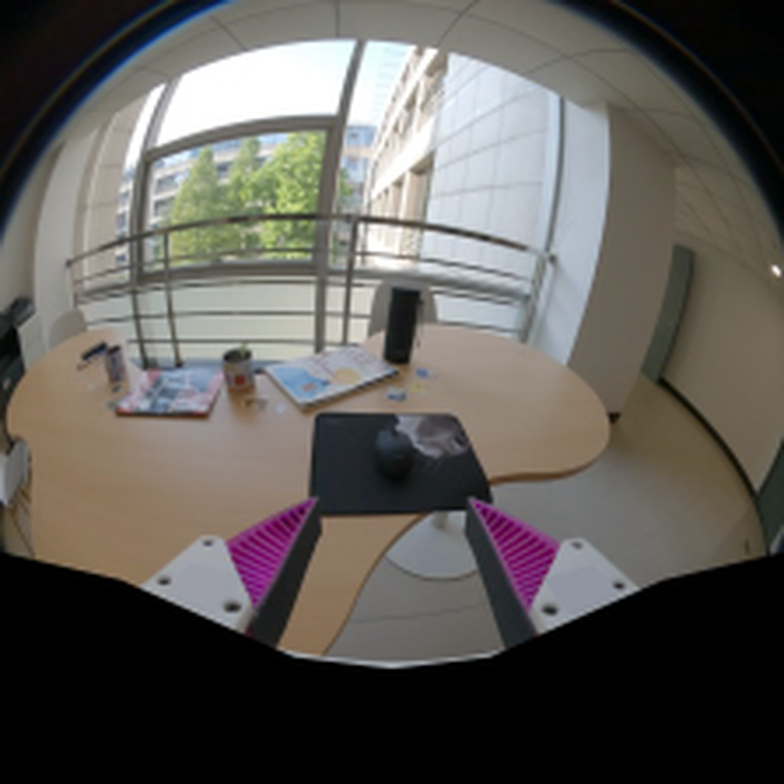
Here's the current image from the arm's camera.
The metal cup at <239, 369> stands 0.082 m high.
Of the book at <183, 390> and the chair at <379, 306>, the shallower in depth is the book.
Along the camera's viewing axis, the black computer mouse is 0.493 m out.
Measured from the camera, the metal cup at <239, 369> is 0.590 m away.
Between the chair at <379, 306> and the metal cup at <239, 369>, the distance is 0.985 m.
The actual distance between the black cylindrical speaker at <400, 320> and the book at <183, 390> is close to 0.574 m.
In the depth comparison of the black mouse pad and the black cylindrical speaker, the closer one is the black mouse pad.
